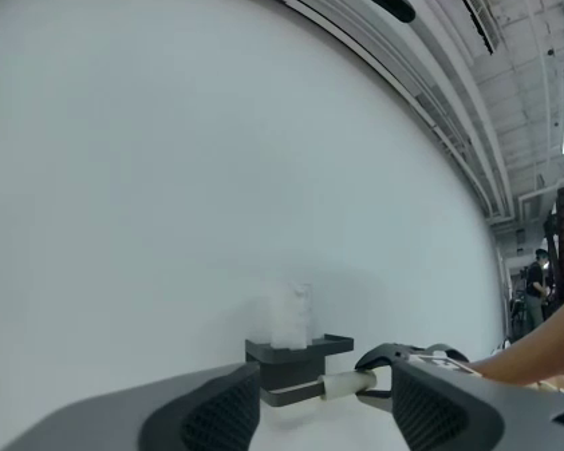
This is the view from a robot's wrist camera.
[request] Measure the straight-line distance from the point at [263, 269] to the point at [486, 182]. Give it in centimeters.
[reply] About 282.3 cm, straight-line.
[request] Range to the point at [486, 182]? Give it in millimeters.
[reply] Close to 1670 mm.
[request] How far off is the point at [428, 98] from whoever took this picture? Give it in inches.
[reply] Approximately 45.2 in.
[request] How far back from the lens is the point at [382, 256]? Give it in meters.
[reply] It's 0.536 m away.
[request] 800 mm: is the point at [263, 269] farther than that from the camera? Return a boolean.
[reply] false
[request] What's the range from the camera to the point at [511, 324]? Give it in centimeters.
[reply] The camera is 175.1 cm from the point at [511, 324].
